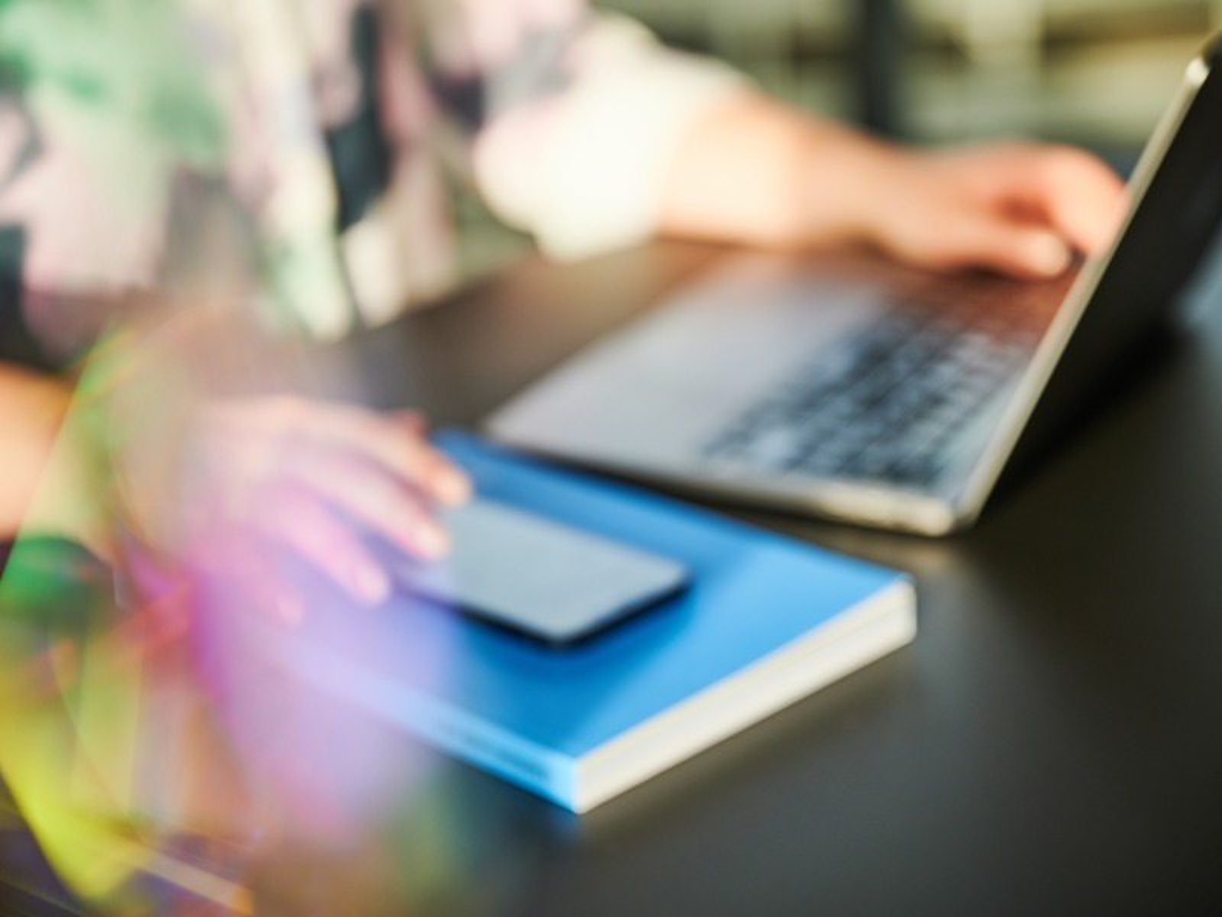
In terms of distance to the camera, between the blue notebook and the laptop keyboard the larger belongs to the laptop keyboard.
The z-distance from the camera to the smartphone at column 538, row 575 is seventy-nine centimetres.
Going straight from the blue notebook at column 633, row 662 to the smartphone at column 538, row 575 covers six centimetres.
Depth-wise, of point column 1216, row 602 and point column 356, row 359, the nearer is point column 1216, row 602.
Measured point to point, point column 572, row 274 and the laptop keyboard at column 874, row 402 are twenty-nine centimetres apart.
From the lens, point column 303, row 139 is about one hundred twenty-one centimetres away.
